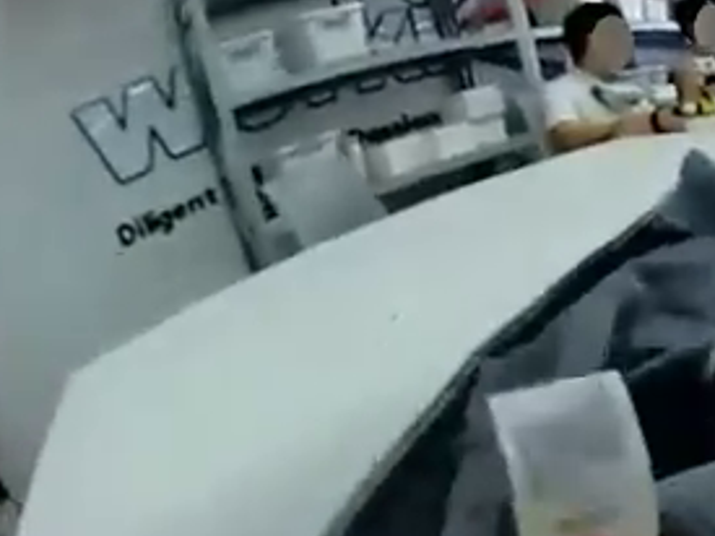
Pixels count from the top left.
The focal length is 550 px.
[INFO] the surface at [292, 175]-to-surface at [336, 149] depth gap (m): 0.7
[INFO] distance camera to the surface at [139, 524] (m): 0.4
[INFO] farther of the surface at [435, 459] and the surface at [214, 357]: surface at [214, 357]
[INFO] shallower of the surface at [711, 131] and the surface at [383, 24]: surface at [711, 131]
